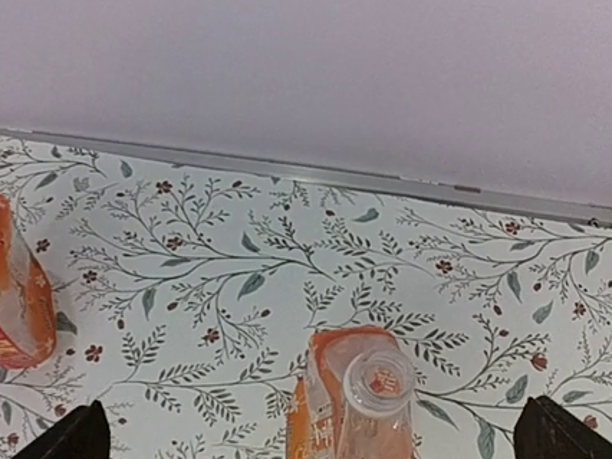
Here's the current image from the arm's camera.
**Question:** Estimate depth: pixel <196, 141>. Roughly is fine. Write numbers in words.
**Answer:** fifty-four centimetres

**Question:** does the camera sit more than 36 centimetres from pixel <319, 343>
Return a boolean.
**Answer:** false

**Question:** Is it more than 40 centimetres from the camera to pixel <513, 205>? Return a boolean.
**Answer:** true

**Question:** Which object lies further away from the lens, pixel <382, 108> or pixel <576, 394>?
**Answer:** pixel <382, 108>

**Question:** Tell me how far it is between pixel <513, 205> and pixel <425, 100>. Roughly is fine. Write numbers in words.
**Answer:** sixteen centimetres

